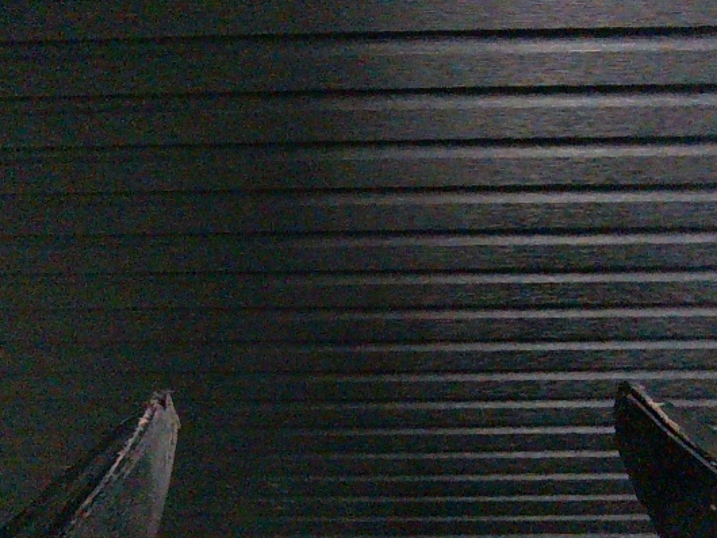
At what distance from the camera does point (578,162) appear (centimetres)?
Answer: Approximately 26 cm.
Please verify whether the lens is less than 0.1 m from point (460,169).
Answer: No.
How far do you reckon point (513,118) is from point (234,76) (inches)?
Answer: Approximately 5 in.
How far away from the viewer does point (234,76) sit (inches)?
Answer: Approximately 9 in.
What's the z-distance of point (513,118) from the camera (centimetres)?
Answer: Approximately 25 cm.
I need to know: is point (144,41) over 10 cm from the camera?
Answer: Yes.
